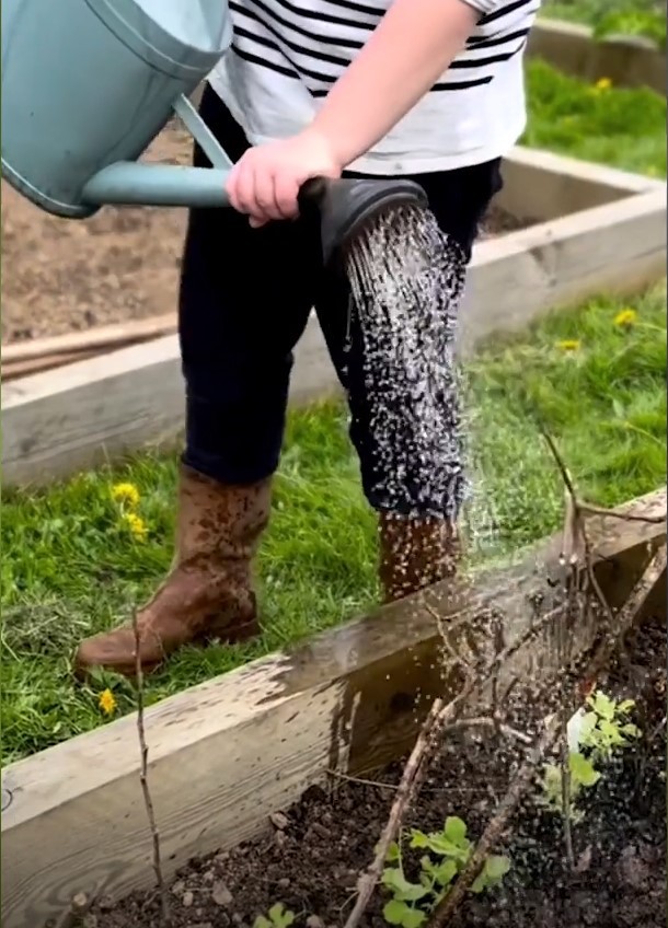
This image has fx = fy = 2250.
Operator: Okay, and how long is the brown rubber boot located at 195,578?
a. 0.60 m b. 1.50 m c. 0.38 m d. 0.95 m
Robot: c
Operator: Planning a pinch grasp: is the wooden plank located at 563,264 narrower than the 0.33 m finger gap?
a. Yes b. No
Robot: a
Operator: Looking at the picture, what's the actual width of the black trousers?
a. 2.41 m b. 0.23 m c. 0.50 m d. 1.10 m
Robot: c
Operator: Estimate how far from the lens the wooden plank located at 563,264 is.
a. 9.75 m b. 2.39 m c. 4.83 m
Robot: c
